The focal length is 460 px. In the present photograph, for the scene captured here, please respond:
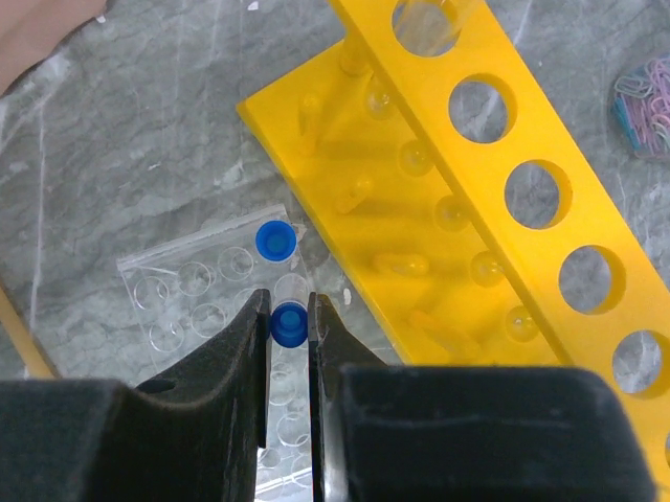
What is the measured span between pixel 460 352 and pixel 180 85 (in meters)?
0.190

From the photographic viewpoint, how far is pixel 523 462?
0.031m

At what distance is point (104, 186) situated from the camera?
8.61 inches

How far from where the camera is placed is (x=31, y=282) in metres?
0.215

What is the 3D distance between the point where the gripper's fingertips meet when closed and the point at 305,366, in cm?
8.7

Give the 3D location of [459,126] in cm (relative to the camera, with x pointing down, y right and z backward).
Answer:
(-6.4, 6.3, -23.5)

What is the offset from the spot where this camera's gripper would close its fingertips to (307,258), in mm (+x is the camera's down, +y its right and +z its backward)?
(-14, -1, -78)

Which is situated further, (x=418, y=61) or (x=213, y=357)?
(x=418, y=61)

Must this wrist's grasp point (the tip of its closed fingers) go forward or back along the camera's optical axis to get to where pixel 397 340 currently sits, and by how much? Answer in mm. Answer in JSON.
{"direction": "forward", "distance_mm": 72}

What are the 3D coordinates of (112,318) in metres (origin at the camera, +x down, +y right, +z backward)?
(0.033, -0.111, -0.219)

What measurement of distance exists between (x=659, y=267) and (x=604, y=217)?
132 mm

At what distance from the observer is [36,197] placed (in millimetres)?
216

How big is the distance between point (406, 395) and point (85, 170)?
0.756ft

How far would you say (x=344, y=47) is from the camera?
0.680 ft

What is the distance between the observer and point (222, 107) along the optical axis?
0.224m

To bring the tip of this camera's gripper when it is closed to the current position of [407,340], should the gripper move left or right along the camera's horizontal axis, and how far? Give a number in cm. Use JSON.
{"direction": "right", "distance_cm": 4.8}

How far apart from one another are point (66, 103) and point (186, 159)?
0.216ft

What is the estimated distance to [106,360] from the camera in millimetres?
219

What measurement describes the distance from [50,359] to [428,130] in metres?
0.207

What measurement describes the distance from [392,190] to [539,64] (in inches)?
4.20

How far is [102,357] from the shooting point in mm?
219

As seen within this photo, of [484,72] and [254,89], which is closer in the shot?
[484,72]

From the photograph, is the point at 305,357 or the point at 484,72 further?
the point at 305,357

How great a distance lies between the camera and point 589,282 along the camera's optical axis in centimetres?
24.2

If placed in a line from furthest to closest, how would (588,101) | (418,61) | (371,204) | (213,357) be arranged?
(588,101)
(371,204)
(418,61)
(213,357)

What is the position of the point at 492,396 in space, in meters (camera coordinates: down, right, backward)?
(0.011, 0.012, -0.034)

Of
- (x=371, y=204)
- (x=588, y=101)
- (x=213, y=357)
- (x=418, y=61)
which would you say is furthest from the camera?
(x=588, y=101)
